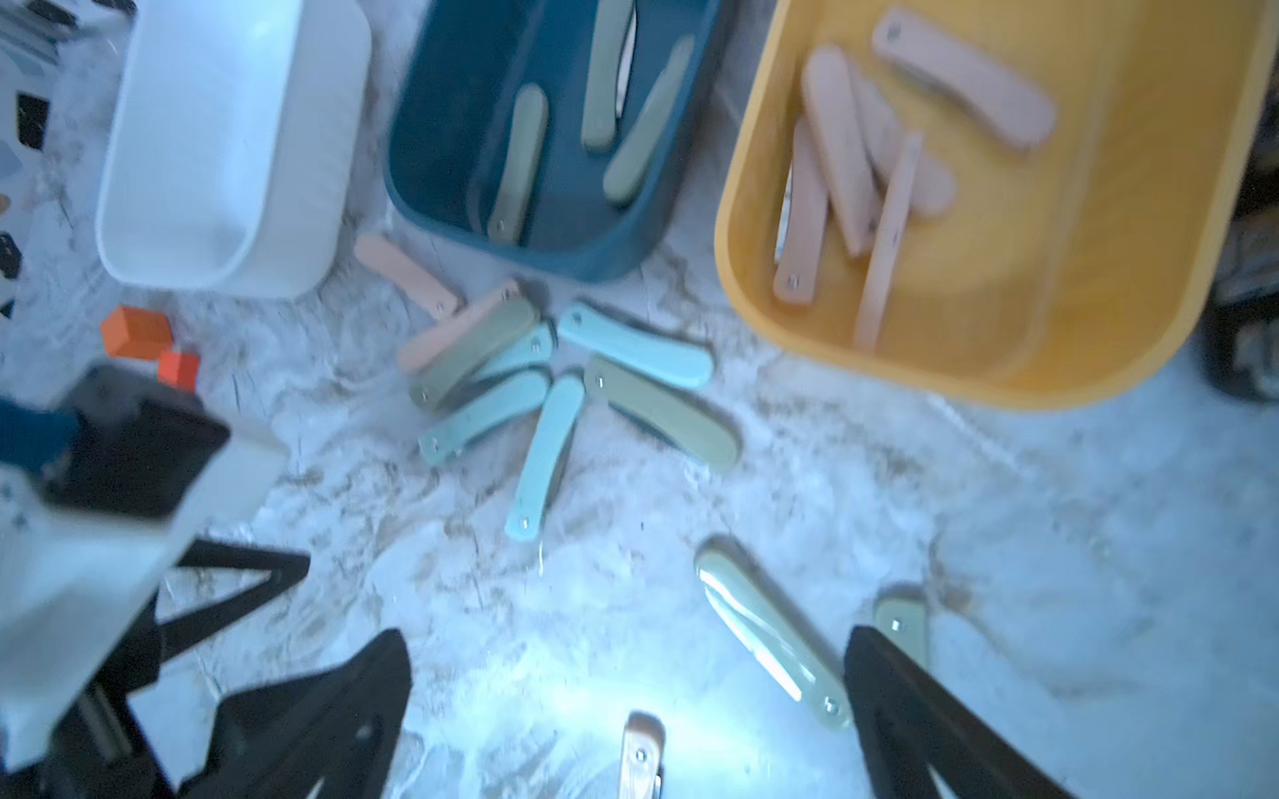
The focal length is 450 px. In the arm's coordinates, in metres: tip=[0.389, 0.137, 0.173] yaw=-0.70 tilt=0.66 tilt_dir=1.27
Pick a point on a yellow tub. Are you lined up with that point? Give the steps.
Yellow tub: at (1108, 241)
Going straight down, the gripper lands at: (716, 540)
Error right in the picture ≈ 0.168 m
Error up in the picture ≈ 0.126 m
Picture right, in the arm's axes = (cos(yaw), sin(yaw)) = (cos(-0.70), sin(-0.70)) = (0.765, -0.644)
Picture up, in the arm's axes = (-sin(yaw), cos(yaw)) = (0.644, 0.765)
Move = error right · picture right + error up · picture up = 0.168 · (0.765, -0.644) + 0.126 · (0.644, 0.765) = (0.210, -0.012) m
Goal = tip + move = (0.389, 0.137) + (0.210, -0.012) = (0.599, 0.125) m
Length of the move = √(0.210² + (-0.012)²) = 0.210 m
Lined up (within 0.02 m)? 0.210 ≥ 0.02, so no
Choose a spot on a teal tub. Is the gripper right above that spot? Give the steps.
Teal tub: at (553, 194)
Going straight down, the gripper lands at: (716, 540)
Error right in the picture ≈ -0.098 m
Error up in the picture ≈ 0.197 m
Picture right, in the arm's axes = (cos(yaw), sin(yaw)) = (cos(-0.70), sin(-0.70)) = (0.765, -0.644)
Picture up, in the arm's axes = (-sin(yaw), cos(yaw)) = (0.644, 0.765)
Move = error right · picture right + error up · picture up = -0.098 · (0.765, -0.644) + 0.197 · (0.644, 0.765) = (0.052, 0.214) m
Goal = tip + move = (0.389, 0.137) + (0.052, 0.214) = (0.441, 0.351) m
Length of the move = √(0.052² + 0.214²) = 0.220 m
Lined up (within 0.02 m)? 0.220 ≥ 0.02, so no
